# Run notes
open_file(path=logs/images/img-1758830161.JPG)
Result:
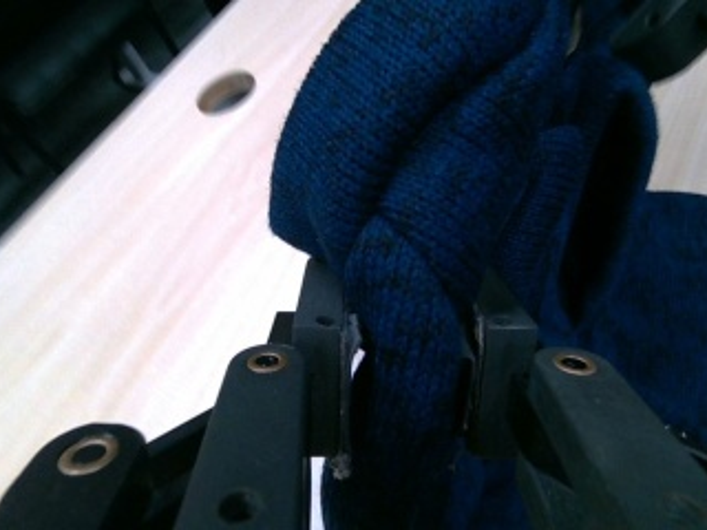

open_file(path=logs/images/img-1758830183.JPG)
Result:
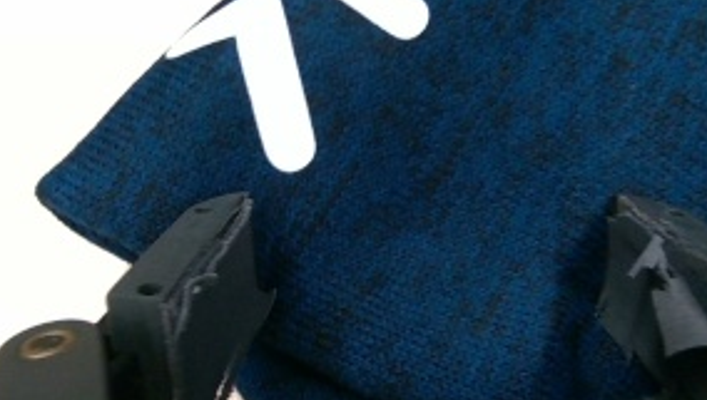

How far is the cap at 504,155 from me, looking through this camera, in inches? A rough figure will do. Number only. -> 4
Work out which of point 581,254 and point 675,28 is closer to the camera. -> point 581,254
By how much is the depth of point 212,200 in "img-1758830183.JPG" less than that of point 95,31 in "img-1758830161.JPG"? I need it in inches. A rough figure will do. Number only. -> 39
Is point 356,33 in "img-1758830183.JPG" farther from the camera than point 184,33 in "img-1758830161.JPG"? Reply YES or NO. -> NO
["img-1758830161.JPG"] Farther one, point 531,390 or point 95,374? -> point 95,374
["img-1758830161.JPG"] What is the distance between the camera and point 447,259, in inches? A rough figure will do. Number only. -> 3
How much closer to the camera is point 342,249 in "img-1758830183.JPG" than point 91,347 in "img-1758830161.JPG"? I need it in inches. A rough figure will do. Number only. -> 7
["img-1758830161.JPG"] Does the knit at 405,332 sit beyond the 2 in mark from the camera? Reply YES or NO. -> YES
